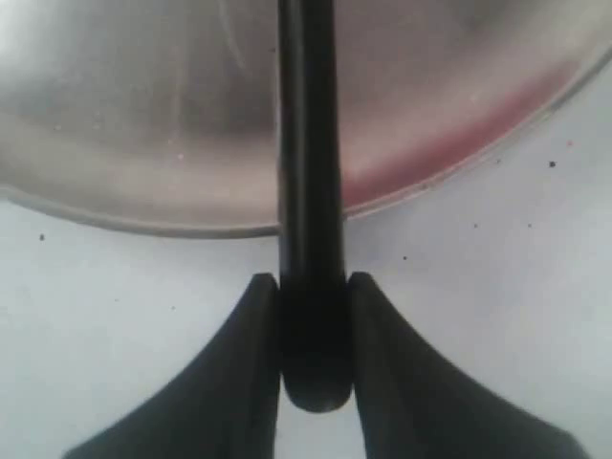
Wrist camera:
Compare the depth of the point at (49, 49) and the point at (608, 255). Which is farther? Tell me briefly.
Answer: It's the point at (608, 255).
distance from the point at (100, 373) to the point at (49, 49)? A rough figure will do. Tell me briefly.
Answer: Best guess: 102 millimetres.
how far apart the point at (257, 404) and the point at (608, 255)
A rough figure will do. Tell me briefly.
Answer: Just about 148 millimetres.
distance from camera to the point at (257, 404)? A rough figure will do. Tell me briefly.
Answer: It's roughly 69 millimetres from the lens.
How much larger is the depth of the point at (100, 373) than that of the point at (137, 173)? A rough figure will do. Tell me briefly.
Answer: Roughly 21 millimetres farther from the camera.
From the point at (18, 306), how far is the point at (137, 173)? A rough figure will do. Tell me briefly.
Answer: Roughly 61 millimetres.
